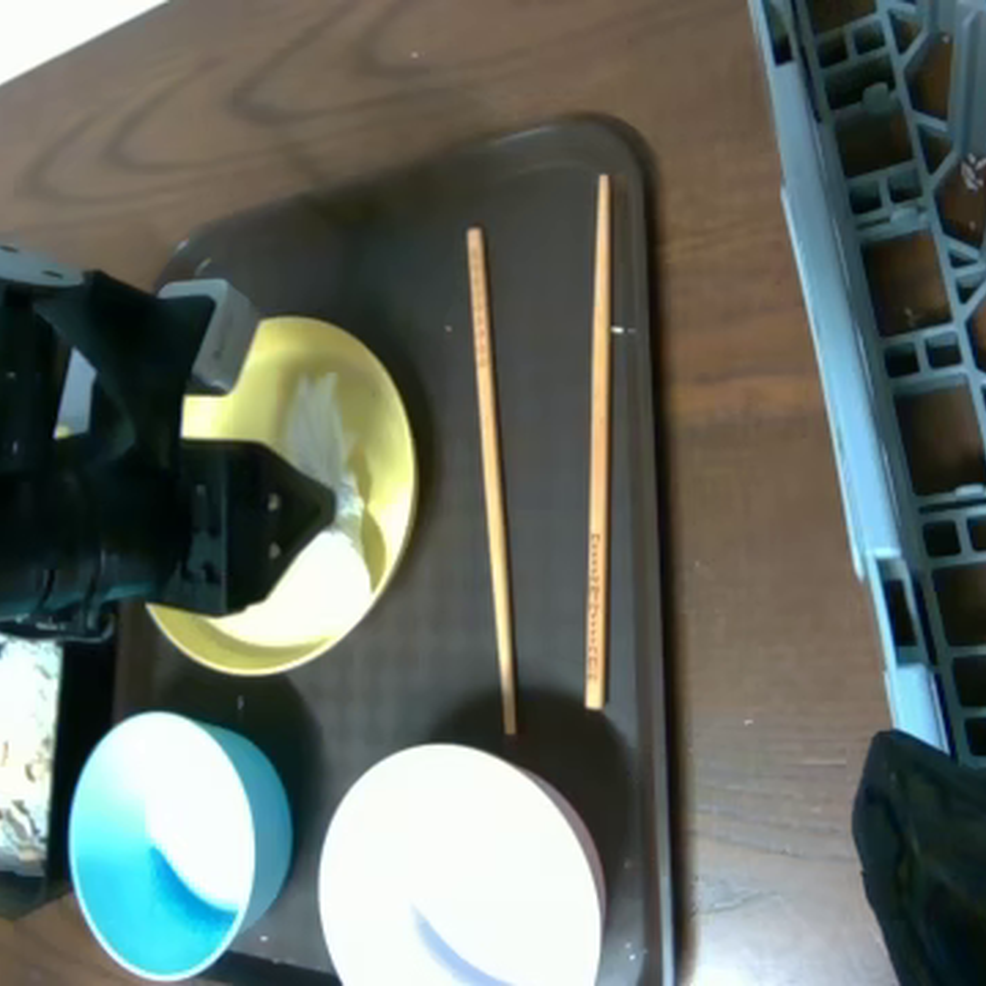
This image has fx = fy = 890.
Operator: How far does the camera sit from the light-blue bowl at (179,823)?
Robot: 45.5 cm
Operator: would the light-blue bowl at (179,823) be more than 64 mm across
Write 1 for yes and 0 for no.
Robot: 1
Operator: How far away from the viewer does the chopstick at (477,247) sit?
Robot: 43.3 cm
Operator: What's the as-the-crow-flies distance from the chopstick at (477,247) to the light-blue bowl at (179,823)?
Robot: 32.7 cm
